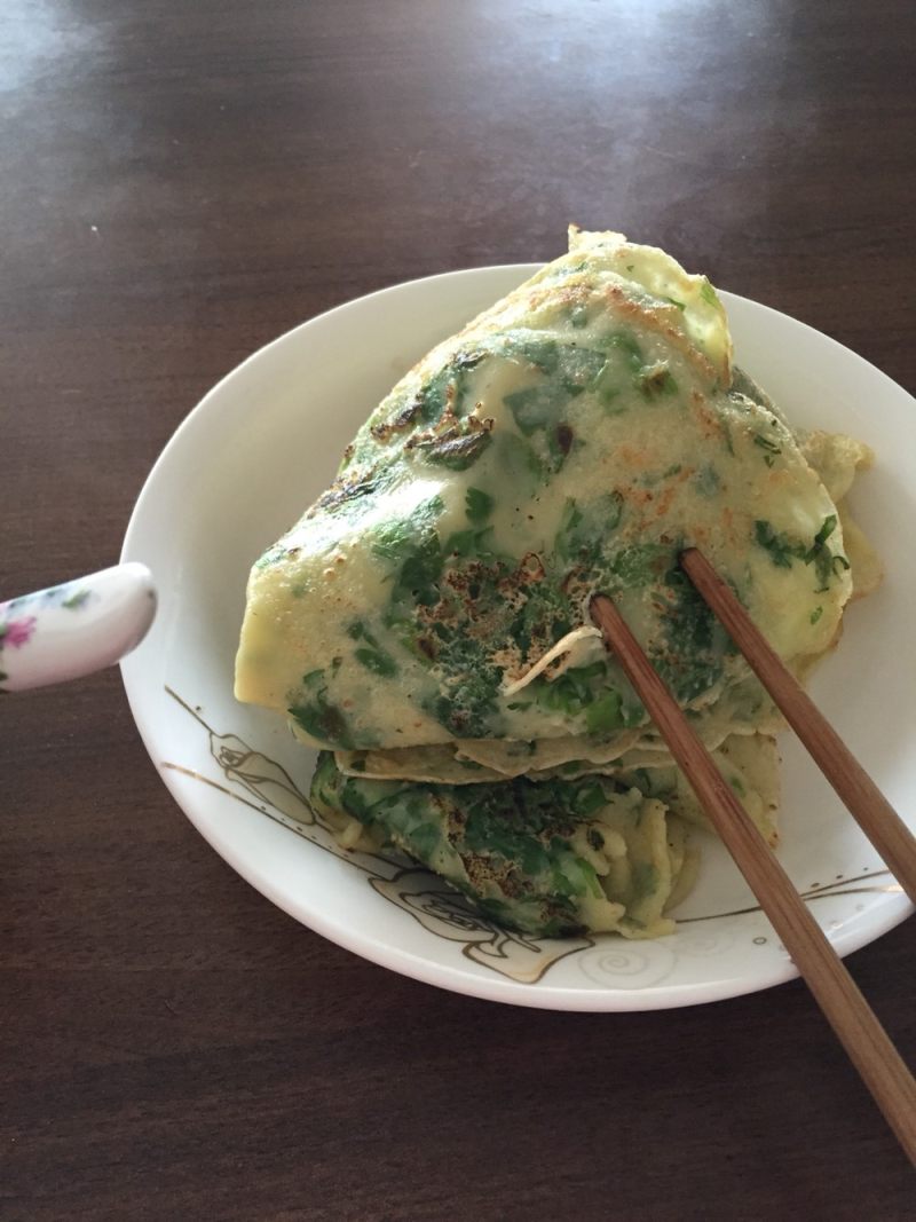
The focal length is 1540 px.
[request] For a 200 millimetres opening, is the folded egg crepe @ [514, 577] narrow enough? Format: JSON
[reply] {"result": true}
